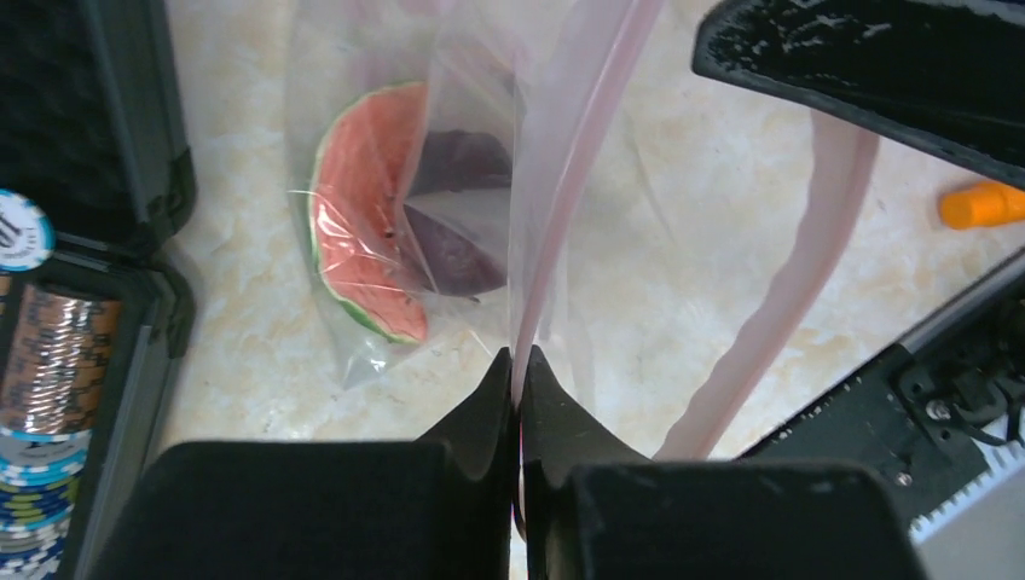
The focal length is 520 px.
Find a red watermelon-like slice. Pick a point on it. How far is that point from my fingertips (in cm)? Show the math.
Where the fingertips would meet: at (520, 358), depth ≈ 14.9 cm
Red watermelon-like slice: at (375, 135), depth ≈ 28.9 cm
Forward = object depth - fingertip depth = 28.9 - 14.9 = 14.0 cm
Right of the fingertips ≈ -8.1 cm
Down from the fingertips ≈ -10.5 cm
Total distance = √(forward² + right² + down²) = √(14.0² + (-8.1)² + (-10.5)²) = 19.3 cm
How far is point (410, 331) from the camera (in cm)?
30.8
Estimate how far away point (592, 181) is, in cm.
33.1
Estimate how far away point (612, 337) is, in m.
0.341
